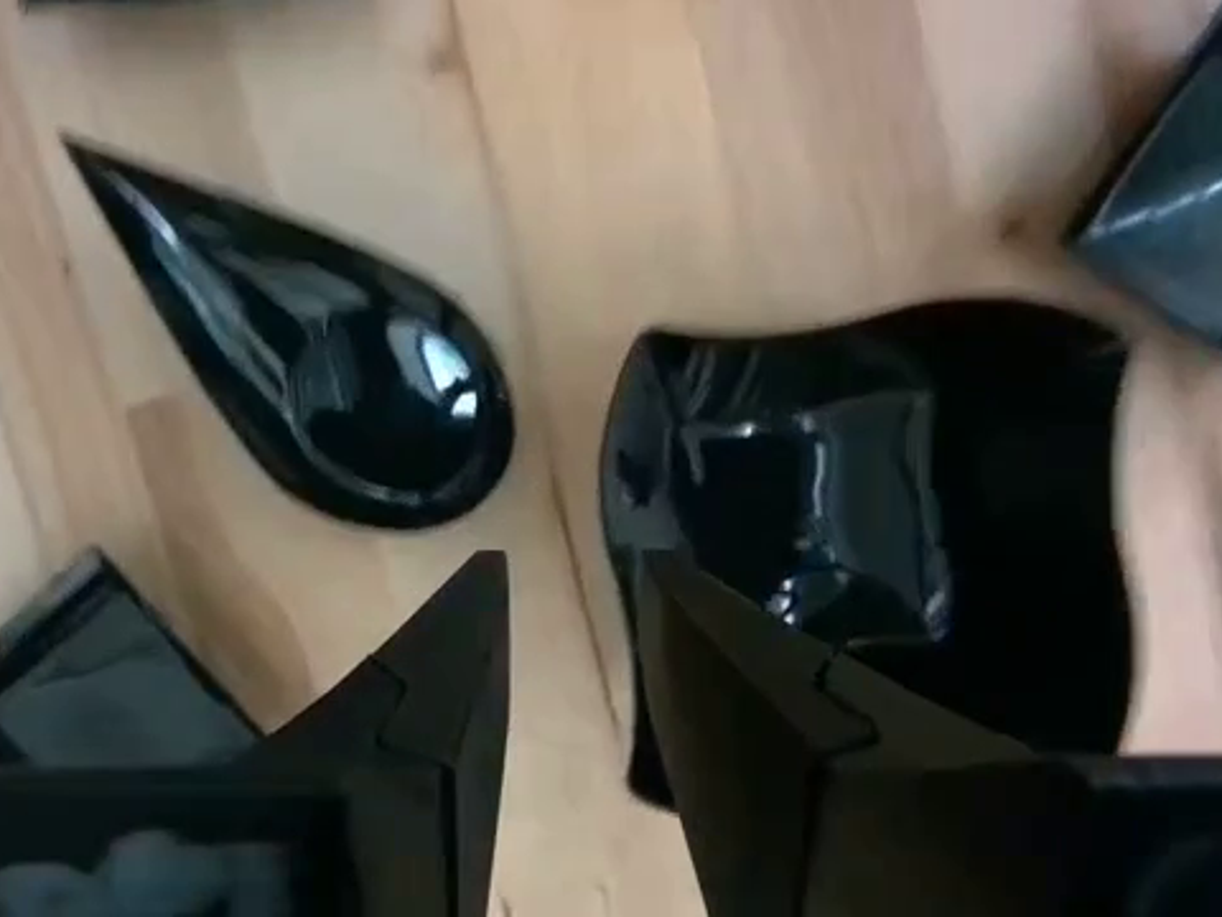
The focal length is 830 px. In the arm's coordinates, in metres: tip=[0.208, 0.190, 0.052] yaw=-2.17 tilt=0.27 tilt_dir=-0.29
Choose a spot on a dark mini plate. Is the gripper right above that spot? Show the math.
Dark mini plate: at (864, 462)
Spot straight below the gripper: (590, 511)
Gap right in the image ≈ 0.055 m
Gap up in the image ≈ 0.011 m
Image right, in the arm's axes = (cos(yaw), sin(yaw)) = (cos(-2.17), sin(-2.17)) = (-0.564, -0.826)
Image up, in the arm's axes = (-sin(yaw), cos(yaw)) = (0.826, -0.564)
Move = gap right * image right + gap up * image up = 0.055 * (-0.564, -0.826) + 0.011 * (0.826, -0.564) = (-0.022, -0.052) m
Target = tip + move = (0.208, 0.190) + (-0.022, -0.052) = (0.186, 0.138) m
Length of the move = sqrt((-0.022)^2 + (-0.052)^2) = 0.056 m
Lined up (within 0.02 m)? 0.056 >= 0.02, so no
